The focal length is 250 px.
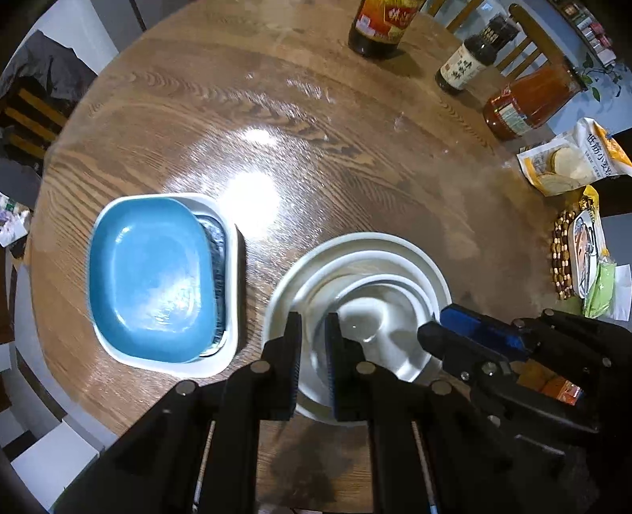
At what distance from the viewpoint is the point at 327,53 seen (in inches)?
8.78

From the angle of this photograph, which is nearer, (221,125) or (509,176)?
(221,125)

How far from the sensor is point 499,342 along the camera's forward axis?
0.307ft

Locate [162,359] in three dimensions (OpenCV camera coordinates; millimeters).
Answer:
(-125, 83, 158)

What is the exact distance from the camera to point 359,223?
0.216 m

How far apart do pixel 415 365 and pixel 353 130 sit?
218 mm

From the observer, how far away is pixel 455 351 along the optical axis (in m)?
0.096

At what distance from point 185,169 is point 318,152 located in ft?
0.414

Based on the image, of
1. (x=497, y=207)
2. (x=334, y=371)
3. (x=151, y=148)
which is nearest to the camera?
(x=334, y=371)

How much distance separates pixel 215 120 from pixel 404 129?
199 millimetres

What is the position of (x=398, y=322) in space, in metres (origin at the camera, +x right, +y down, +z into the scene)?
(0.059, 0.046, 0.162)

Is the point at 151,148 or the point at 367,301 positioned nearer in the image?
the point at 367,301

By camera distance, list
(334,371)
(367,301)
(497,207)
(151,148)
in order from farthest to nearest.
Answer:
1. (497,207)
2. (151,148)
3. (367,301)
4. (334,371)

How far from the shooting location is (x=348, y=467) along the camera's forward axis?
203mm

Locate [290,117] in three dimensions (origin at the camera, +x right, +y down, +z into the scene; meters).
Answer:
(-0.025, -0.136, 0.212)

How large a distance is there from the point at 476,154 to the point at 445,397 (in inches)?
12.07

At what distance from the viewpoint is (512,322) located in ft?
0.319

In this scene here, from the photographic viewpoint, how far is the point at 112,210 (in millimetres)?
154

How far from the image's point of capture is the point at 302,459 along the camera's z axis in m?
0.196

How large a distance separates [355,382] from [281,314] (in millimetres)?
72

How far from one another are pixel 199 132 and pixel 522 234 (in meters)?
0.420

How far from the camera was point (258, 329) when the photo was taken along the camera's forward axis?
19.9 cm

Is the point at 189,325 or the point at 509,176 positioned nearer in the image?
the point at 189,325
